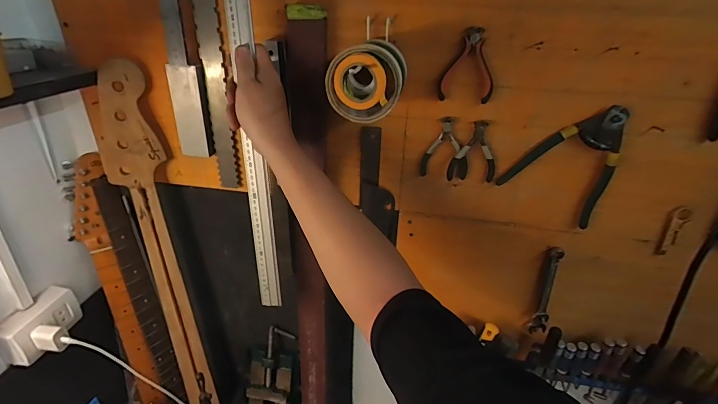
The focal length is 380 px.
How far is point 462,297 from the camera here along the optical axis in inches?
27.91

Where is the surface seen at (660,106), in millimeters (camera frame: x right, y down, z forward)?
(433, -137, 540)

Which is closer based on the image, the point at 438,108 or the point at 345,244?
the point at 345,244

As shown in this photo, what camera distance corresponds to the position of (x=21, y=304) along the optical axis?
2.179 ft

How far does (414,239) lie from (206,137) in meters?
0.402

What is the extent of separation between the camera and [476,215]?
2.068 ft

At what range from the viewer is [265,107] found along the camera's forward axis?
1.553ft

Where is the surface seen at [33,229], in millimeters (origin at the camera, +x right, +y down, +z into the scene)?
(-599, 51, 693)

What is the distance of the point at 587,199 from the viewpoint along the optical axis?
1.930 feet

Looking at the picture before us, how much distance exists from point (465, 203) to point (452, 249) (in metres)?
0.099

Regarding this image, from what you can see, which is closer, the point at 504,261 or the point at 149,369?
the point at 504,261

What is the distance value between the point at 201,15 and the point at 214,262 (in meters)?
0.494

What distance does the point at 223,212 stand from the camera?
763 millimetres

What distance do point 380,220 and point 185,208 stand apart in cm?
40.3

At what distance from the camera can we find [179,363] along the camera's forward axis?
838mm

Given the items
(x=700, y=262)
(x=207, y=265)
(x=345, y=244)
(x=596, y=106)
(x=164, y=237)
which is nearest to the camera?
(x=345, y=244)

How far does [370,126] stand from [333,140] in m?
0.065

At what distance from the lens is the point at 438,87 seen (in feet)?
1.783

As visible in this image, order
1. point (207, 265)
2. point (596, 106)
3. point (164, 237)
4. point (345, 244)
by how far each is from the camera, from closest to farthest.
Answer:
point (345, 244)
point (596, 106)
point (164, 237)
point (207, 265)

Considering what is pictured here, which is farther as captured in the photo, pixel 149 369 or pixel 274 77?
pixel 149 369

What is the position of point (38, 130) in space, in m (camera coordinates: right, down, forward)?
(-0.573, -0.129, 0.672)

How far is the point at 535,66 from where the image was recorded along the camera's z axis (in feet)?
1.670

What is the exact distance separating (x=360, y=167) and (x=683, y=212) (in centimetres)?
49.2
